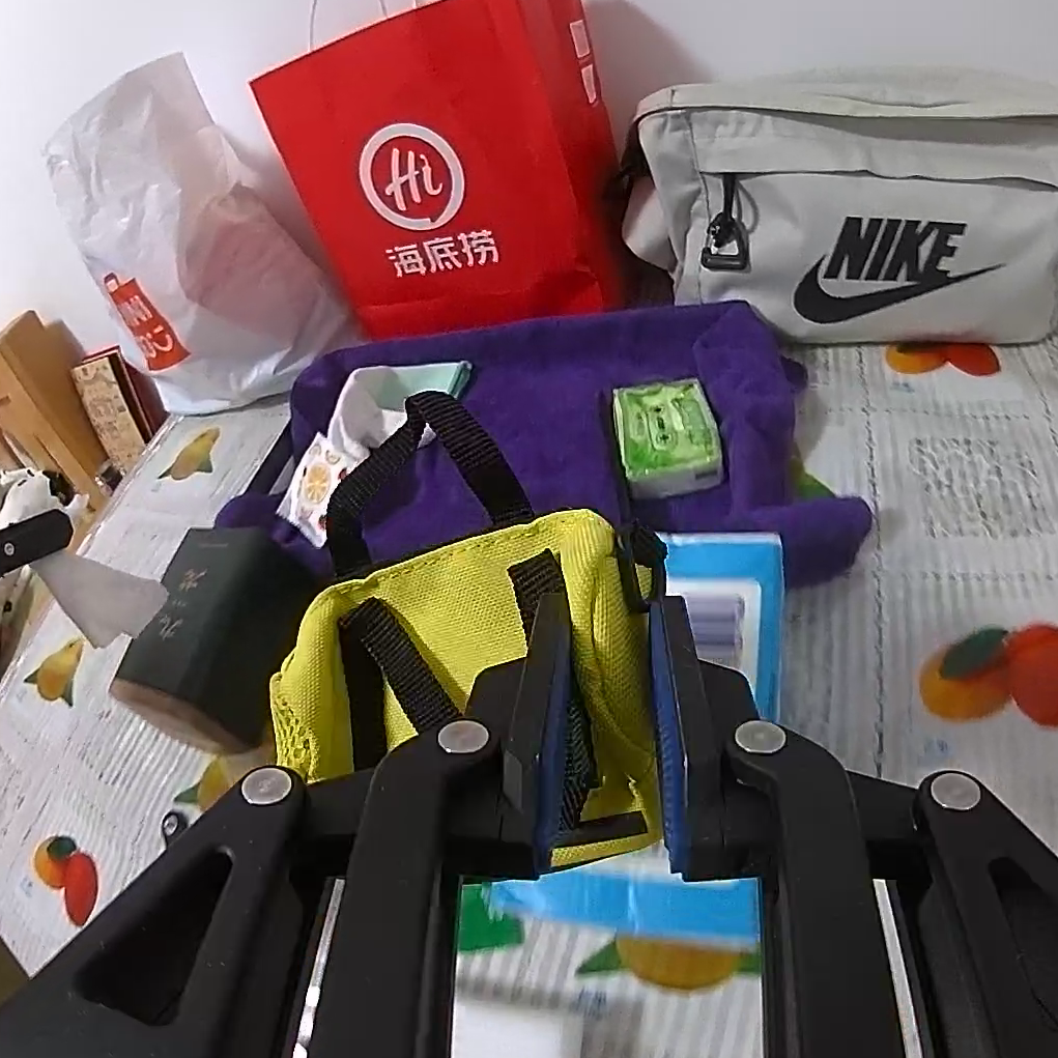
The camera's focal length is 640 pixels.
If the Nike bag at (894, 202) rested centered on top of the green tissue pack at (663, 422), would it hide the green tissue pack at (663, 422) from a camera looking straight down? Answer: yes
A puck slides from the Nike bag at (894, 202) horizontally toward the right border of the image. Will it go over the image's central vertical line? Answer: no
